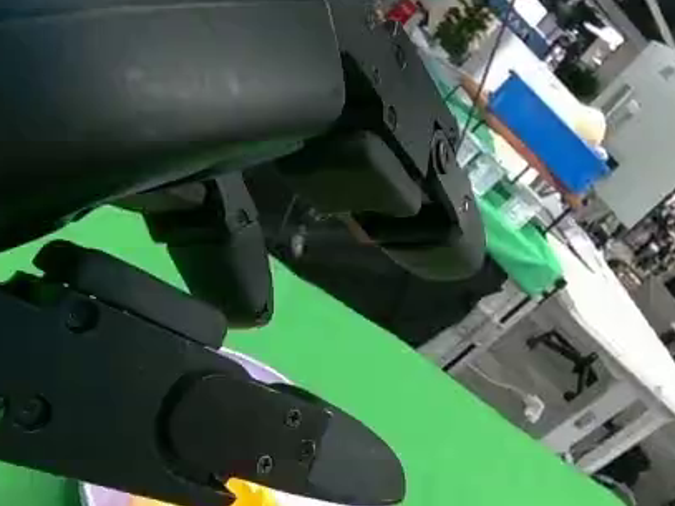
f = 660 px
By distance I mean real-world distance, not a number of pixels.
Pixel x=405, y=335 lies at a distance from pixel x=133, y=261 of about 74.2 centimeters.
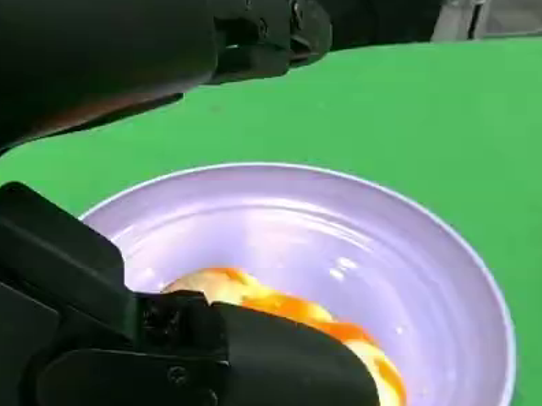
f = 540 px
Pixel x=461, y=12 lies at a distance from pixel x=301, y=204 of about 76.5 centimeters.
